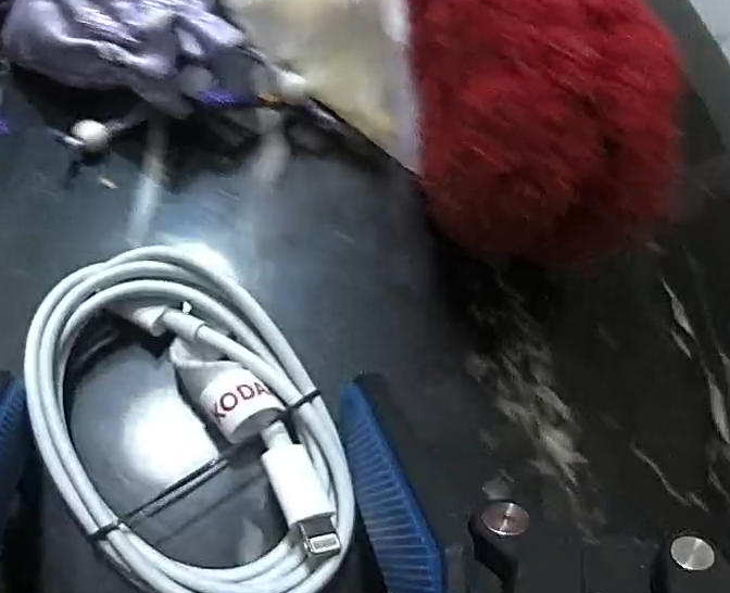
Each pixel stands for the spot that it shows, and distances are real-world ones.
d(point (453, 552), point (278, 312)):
7.6 centimeters
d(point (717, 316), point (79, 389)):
15.8 centimeters
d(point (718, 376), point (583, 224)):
7.0 centimeters
